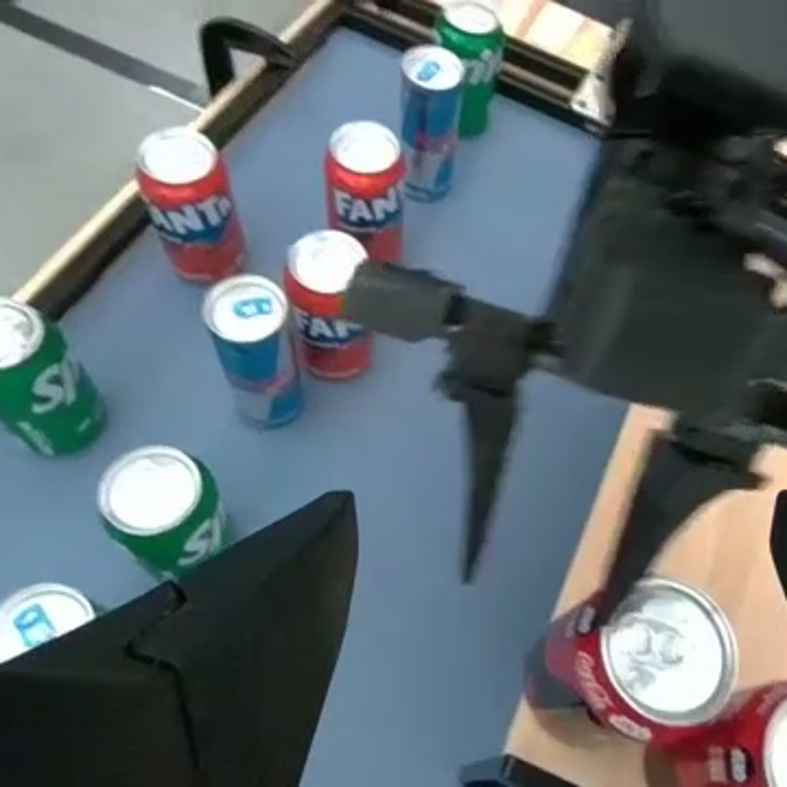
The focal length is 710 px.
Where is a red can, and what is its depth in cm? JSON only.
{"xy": [180, 171], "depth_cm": 51.2}
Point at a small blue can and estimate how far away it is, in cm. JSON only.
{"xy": [243, 304], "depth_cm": 46.5}
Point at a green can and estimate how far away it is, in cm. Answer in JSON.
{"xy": [16, 370], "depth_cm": 43.3}
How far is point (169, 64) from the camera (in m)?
1.808
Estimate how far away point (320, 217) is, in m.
0.666
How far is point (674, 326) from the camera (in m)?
0.188
